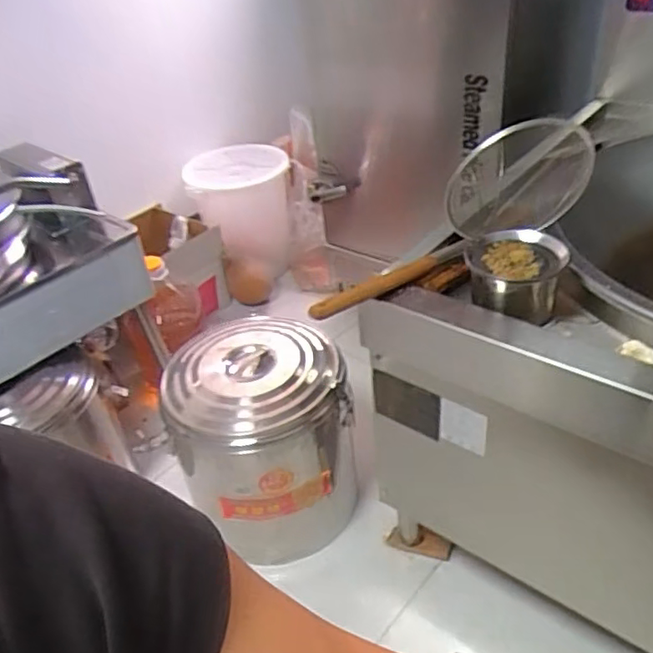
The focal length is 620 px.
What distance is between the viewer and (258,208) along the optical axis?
2013 mm

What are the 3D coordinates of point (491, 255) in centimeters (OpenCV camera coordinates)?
(27.0, -11.6, 101.7)

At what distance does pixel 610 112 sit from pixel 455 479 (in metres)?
0.989

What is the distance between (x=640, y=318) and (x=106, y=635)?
92.6cm

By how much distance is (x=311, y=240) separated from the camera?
85.63 inches

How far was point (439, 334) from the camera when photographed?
3.222ft

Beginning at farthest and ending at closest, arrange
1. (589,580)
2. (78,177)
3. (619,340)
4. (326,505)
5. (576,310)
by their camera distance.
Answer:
(326,505)
(78,177)
(589,580)
(576,310)
(619,340)

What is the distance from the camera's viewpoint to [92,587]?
8.15 inches

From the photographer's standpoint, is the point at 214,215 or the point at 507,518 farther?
the point at 214,215

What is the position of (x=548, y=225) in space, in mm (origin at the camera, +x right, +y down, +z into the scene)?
(373, -169, 1045)

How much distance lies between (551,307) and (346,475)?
0.761m

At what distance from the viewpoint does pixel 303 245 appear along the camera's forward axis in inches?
86.69

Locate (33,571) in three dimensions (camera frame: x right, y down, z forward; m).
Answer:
(-0.093, 0.078, 0.198)

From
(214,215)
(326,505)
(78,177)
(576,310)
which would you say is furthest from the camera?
(214,215)

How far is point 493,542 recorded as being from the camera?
1245mm

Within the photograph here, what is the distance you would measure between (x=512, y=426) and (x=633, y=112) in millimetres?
875

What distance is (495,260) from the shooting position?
1.011 meters

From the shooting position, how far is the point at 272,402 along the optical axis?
1298mm

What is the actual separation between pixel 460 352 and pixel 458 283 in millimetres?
176

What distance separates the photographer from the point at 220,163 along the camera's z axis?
2.171 m

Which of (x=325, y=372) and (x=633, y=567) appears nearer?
(x=633, y=567)

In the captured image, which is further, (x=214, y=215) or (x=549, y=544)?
(x=214, y=215)

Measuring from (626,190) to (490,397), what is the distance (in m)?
0.605
